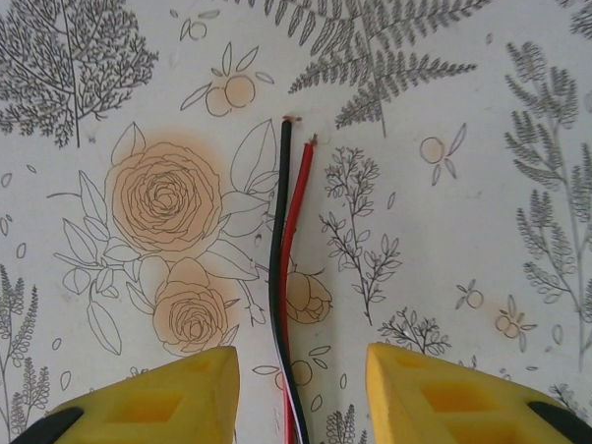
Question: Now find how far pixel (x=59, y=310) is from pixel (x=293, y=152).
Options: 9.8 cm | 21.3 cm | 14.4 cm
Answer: 9.8 cm

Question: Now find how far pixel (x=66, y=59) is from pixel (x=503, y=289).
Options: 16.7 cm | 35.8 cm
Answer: 16.7 cm

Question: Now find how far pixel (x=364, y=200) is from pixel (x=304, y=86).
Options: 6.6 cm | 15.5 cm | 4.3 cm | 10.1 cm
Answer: 4.3 cm

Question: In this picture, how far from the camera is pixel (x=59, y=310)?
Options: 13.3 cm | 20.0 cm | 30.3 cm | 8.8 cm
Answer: 13.3 cm

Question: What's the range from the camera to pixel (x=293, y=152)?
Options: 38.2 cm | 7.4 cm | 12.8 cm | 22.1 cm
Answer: 12.8 cm

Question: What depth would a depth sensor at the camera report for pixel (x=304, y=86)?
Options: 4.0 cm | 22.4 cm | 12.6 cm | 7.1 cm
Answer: 12.6 cm

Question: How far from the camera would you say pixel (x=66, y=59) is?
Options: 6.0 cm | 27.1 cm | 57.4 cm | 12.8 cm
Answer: 12.8 cm

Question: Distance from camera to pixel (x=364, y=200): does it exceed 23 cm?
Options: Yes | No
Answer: No

